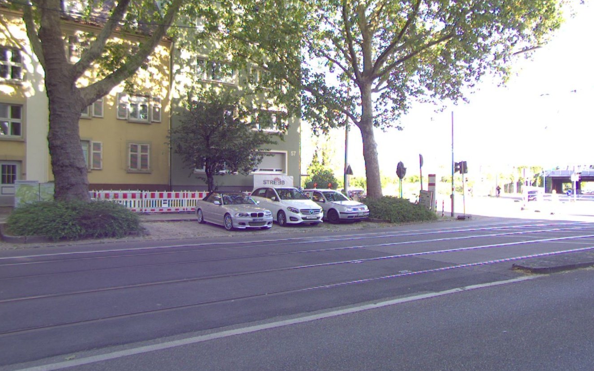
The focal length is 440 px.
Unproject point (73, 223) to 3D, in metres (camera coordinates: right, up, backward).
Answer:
(-6.56, -1.07, -12.66)

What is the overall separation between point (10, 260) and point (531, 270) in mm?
9383

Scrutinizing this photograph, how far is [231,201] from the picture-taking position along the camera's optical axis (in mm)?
16485

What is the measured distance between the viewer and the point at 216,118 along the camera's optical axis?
1070 inches

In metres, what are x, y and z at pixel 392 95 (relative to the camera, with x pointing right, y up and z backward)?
(5.58, 5.07, -26.00)

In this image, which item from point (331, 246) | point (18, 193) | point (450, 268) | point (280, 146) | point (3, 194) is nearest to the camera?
point (450, 268)

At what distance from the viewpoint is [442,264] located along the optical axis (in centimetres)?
834

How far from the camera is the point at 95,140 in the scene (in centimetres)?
2513

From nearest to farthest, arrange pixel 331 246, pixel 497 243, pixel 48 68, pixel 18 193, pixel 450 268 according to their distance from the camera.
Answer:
1. pixel 450 268
2. pixel 331 246
3. pixel 497 243
4. pixel 48 68
5. pixel 18 193

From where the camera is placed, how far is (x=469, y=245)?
10.8 metres

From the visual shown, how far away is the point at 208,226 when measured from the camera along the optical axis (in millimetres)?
16152

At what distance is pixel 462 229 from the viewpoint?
1480 centimetres

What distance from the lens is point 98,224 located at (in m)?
12.9

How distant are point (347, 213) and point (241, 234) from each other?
6.59 metres

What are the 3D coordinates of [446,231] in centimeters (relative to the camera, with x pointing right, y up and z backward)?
(476, -140, -1422)

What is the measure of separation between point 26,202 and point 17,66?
1317 cm

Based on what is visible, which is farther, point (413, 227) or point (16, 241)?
point (413, 227)

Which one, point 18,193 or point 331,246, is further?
point 18,193

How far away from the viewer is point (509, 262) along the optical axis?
26.6 feet

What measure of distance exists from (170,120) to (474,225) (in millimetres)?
18862

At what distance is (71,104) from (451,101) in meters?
21.4

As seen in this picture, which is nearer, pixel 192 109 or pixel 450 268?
pixel 450 268

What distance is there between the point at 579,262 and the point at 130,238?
1082 centimetres
